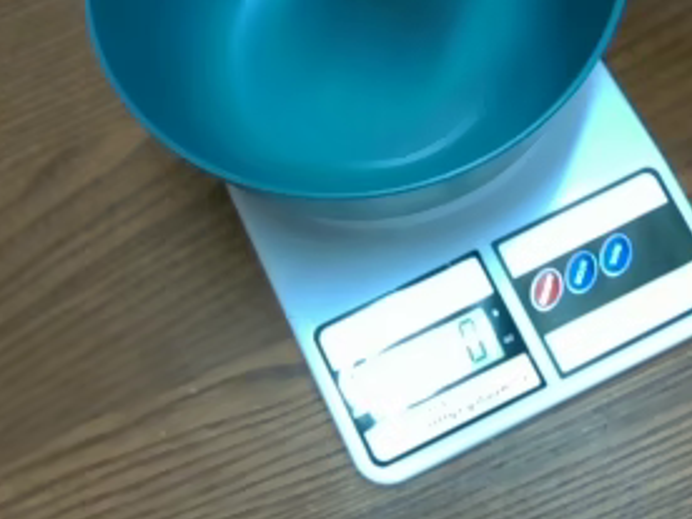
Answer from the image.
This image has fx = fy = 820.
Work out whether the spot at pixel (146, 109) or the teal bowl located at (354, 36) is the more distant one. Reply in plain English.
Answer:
That would be the teal bowl located at (354, 36).
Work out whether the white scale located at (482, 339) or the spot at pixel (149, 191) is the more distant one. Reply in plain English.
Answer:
That would be the spot at pixel (149, 191).
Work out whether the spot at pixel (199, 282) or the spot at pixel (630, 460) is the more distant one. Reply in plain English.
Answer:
That would be the spot at pixel (199, 282).
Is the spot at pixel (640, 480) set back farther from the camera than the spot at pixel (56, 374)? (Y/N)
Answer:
N
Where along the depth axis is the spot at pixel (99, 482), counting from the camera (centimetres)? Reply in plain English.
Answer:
That's 31 cm.
